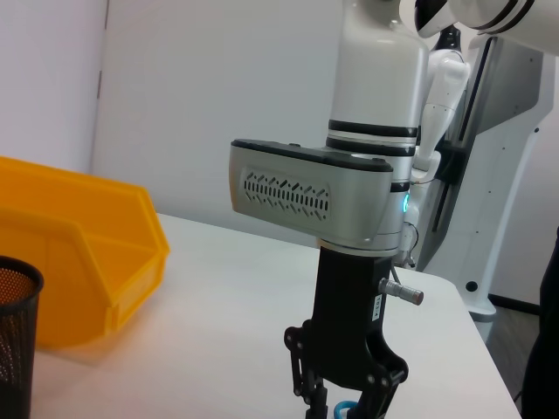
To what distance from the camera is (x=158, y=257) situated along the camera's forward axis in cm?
52.8

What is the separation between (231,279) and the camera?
0.661m

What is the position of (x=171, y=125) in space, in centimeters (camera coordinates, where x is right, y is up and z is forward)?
(-16.9, 14.4, 88.2)

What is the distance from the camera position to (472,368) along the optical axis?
1.845ft

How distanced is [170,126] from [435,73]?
1271 millimetres

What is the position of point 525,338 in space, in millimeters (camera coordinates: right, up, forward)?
(1243, -626, 2654)

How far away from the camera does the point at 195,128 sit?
2.881 ft

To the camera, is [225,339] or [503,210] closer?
[225,339]

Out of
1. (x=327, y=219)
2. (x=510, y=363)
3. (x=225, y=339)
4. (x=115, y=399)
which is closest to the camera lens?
(x=327, y=219)

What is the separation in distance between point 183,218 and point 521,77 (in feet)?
4.927

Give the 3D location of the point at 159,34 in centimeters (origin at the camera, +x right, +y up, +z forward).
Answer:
(-18.0, 28.0, 84.4)

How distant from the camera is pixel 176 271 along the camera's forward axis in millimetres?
656

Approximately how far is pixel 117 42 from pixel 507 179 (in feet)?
5.257

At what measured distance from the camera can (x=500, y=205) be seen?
202.5cm

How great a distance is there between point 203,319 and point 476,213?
1.721m

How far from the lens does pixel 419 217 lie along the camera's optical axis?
81.88 inches

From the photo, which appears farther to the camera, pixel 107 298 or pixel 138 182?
pixel 138 182

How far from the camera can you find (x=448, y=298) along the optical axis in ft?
2.424

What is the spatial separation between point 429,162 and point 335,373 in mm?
1641

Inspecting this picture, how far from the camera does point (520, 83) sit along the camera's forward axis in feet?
6.241

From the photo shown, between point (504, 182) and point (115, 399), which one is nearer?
point (115, 399)

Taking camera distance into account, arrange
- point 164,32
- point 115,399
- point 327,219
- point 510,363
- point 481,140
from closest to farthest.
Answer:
point 327,219 < point 115,399 < point 164,32 < point 481,140 < point 510,363

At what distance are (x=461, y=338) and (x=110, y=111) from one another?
0.639 metres
